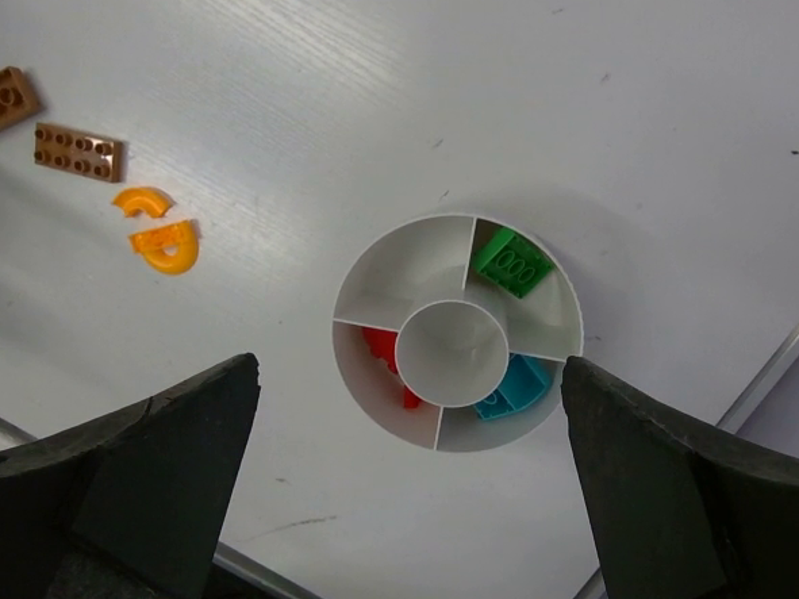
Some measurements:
### The red brick at pixel (381, 341) is not as close as the teal brick at pixel (514, 387) to which side edge of the photo, left or right?
right

### Suppose the teal brick at pixel (514, 387) and the red brick at pixel (381, 341) swapped spots. In the image, which side of the red brick at pixel (381, 341) would the teal brick at pixel (514, 387) then be on: left or right?
left

